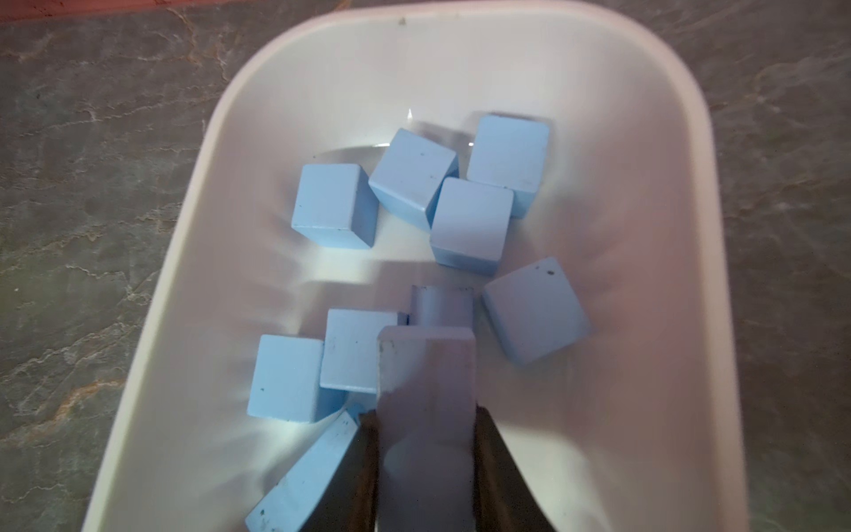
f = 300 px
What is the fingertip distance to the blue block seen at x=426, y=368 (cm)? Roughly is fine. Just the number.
3
